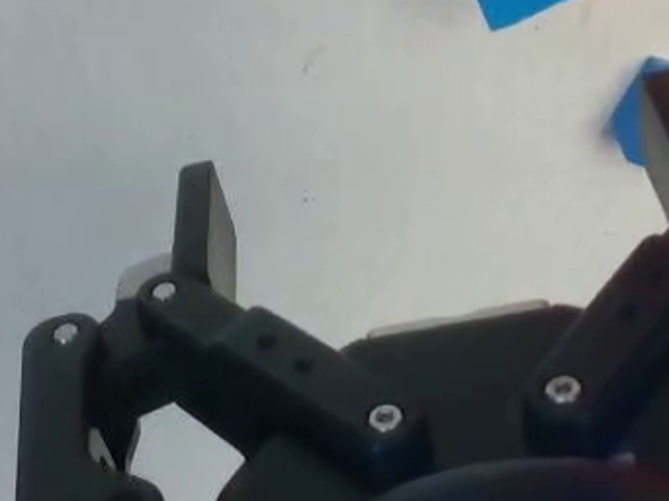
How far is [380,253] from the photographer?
1.652 feet

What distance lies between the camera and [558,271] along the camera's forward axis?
516 mm

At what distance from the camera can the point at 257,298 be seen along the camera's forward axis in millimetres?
516

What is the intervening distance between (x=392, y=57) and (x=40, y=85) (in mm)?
131

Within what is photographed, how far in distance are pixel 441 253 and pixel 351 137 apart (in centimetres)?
7.2

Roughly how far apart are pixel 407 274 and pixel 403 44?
11.3 cm

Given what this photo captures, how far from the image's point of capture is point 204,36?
431 mm

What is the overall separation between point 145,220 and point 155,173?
0.024 metres

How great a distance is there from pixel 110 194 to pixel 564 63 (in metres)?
0.182

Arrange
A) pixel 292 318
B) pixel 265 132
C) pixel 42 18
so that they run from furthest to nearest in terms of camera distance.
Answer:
pixel 292 318 > pixel 265 132 > pixel 42 18

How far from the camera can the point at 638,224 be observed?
50.2 cm

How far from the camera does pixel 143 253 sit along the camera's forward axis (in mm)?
495

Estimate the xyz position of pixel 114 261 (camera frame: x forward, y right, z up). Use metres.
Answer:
(0.498, -0.093, -0.004)

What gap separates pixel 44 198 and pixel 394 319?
0.532 ft

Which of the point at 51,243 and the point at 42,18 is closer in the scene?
the point at 42,18

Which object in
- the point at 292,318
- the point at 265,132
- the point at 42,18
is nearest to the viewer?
the point at 42,18

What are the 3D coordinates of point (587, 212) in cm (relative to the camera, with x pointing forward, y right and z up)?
(49.6, 10.3, 1.5)

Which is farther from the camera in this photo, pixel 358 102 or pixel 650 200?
pixel 650 200

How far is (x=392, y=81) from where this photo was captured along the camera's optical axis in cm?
44.8

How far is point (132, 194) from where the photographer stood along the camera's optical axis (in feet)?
1.560

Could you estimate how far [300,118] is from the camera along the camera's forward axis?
0.457 meters

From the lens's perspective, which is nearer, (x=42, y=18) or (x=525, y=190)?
(x=42, y=18)

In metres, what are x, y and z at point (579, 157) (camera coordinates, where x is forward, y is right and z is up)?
(0.478, 0.096, 0.036)
